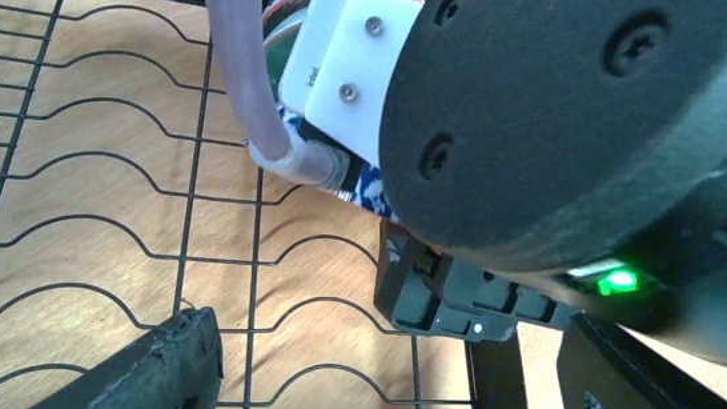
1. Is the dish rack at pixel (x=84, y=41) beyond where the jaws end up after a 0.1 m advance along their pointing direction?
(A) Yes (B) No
(A) Yes
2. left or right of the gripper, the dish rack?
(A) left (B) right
(A) left
